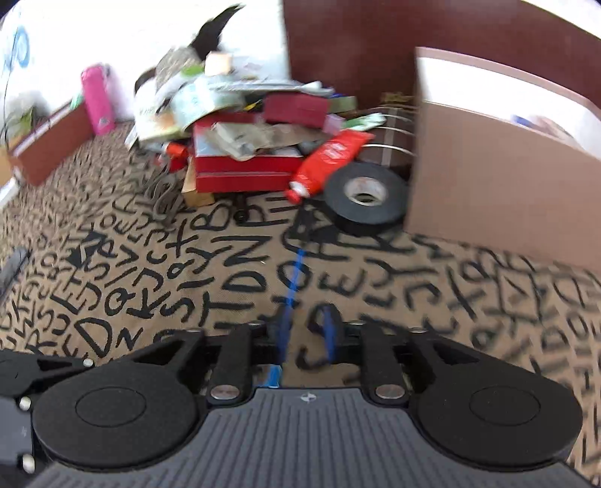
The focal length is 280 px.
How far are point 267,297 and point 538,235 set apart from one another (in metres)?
0.23

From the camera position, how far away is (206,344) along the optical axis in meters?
0.09

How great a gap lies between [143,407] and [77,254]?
319 mm

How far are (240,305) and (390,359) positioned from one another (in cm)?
15.2

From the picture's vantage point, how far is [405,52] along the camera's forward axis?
32.8 cm

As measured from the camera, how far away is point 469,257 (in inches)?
8.34

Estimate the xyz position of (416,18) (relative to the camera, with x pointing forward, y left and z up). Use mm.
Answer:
(283, -154, 320)

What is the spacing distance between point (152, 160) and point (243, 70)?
0.637 feet

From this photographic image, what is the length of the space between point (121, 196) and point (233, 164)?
19.9 cm

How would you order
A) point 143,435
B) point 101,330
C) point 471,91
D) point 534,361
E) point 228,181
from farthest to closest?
1. point 471,91
2. point 228,181
3. point 101,330
4. point 534,361
5. point 143,435

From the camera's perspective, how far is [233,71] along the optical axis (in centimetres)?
31.7

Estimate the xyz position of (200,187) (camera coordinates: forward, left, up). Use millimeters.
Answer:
(251, 102, 53)

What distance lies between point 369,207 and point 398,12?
31.3 cm

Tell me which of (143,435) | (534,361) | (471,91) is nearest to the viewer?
(143,435)

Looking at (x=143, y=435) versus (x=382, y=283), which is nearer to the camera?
(x=143, y=435)

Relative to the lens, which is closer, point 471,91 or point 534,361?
point 534,361

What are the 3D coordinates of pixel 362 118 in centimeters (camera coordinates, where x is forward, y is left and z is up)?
(31.2, -6.6, 15.0)

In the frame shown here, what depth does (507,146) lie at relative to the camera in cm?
14.3

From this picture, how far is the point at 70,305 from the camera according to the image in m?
0.21

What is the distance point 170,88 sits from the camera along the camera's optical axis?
28.0 cm

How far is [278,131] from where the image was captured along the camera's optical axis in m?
0.26

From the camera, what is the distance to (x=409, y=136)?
0.29m

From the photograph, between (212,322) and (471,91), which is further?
(471,91)
